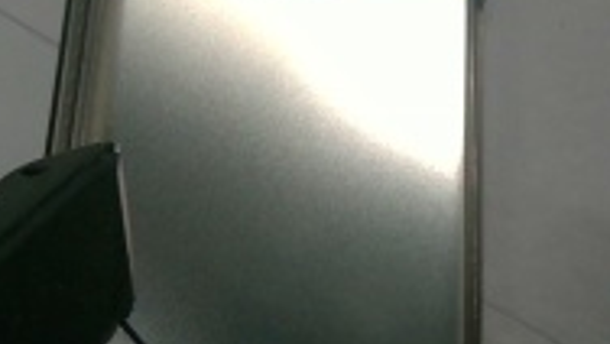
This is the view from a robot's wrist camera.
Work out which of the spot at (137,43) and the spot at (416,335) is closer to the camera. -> The spot at (416,335)
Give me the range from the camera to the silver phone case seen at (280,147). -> 5.4 inches
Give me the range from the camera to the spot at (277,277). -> 5.2 inches
